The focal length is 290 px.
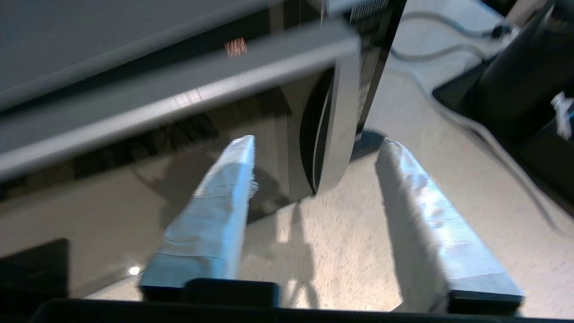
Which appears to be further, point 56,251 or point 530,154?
point 530,154

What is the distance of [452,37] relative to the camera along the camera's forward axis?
23.79 inches

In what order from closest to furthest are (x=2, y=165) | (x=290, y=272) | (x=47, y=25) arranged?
(x=2, y=165) < (x=47, y=25) < (x=290, y=272)

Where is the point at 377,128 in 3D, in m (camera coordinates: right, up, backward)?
(0.154, 0.059, -0.501)

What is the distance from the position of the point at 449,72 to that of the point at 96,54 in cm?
58.2

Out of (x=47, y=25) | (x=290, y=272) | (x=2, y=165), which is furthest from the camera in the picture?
(x=290, y=272)

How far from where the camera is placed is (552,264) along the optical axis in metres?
0.390

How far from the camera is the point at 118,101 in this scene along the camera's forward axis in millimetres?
172

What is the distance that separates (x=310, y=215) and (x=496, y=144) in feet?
1.046

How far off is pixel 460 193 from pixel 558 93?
187 mm

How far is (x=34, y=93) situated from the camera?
0.174 metres

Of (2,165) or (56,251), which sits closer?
(2,165)

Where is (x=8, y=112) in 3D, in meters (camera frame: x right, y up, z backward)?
(-0.169, 0.030, -0.171)

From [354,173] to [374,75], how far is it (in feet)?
0.571

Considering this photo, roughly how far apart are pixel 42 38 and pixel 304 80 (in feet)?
0.610

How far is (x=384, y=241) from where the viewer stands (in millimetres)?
407

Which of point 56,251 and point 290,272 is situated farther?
point 290,272

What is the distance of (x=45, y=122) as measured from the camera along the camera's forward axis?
0.548ft

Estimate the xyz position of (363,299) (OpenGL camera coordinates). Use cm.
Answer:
(9.7, -17.8, -37.1)

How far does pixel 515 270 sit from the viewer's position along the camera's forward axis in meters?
0.385

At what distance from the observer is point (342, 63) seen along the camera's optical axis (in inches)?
7.70

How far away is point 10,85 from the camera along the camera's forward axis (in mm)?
176

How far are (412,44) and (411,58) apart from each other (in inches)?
1.66
